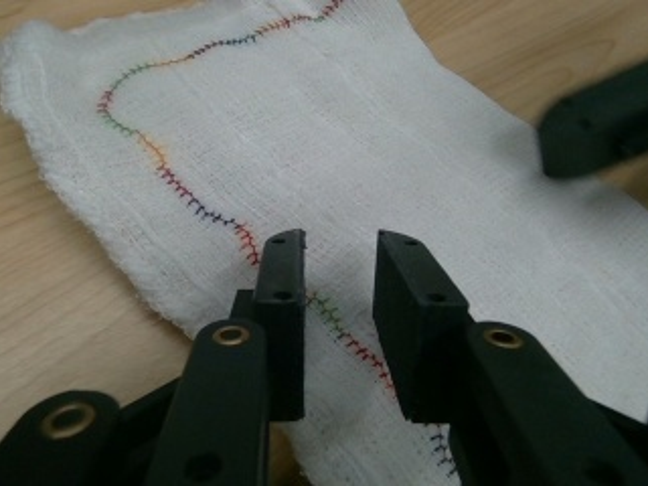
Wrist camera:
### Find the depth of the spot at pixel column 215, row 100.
around 14.3 centimeters

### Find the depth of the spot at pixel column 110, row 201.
around 11.7 centimeters

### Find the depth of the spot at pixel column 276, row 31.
around 16.8 centimeters

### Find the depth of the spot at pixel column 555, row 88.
around 20.0 centimeters

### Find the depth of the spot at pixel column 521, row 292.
around 12.8 centimeters

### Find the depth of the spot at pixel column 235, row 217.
around 12.5 centimeters

